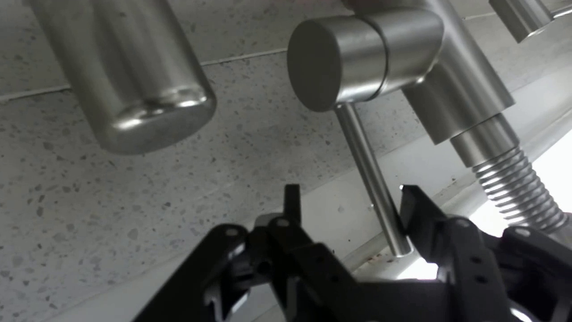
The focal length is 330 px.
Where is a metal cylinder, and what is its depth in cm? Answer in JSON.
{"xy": [122, 48], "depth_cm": 10.2}
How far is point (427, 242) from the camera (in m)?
0.132
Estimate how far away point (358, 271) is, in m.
0.179
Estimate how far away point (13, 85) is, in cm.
15.0
